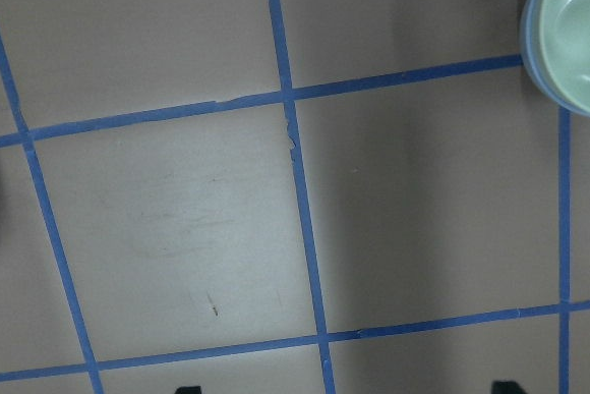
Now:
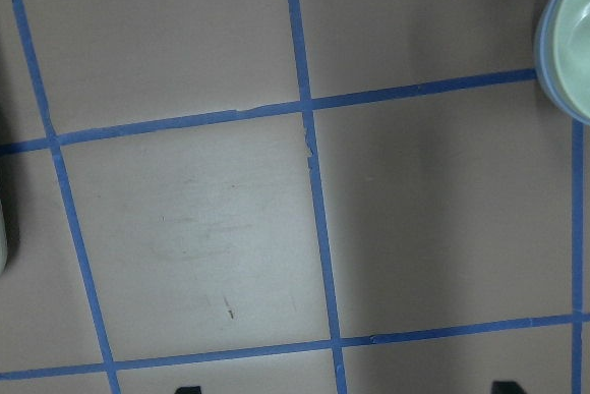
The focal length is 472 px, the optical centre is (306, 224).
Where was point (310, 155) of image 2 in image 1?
[293, 146]
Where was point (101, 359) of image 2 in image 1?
[82, 360]
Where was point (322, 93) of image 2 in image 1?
[304, 82]
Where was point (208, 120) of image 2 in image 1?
[186, 112]
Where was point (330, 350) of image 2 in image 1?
[316, 346]
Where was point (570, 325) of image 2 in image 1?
[557, 315]
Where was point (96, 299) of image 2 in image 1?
[75, 299]
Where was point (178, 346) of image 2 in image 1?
[162, 345]
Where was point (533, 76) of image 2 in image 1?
[519, 63]
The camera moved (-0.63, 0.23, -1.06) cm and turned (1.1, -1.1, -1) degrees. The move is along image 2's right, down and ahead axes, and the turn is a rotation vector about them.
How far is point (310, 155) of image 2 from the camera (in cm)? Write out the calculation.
Match in image 1: (293, 146)
Lens distortion: small
Corrected for the turn = (293, 146) rotated by (-1.1, 1.1, 1) degrees = (303, 155)
Shift in x = 303 - 310 = -7 px, too small to triangulate
Depth: about 43.5 cm
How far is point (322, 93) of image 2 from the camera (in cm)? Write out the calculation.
Match in image 1: (304, 82)
Lens distortion: small
Corrected for the turn = (304, 82) rotated by (-1.1, 1.1, 1) degrees = (315, 92)
Shift in x = 315 - 322 = -7 px, too small to triangulate
Depth: about 42.2 cm
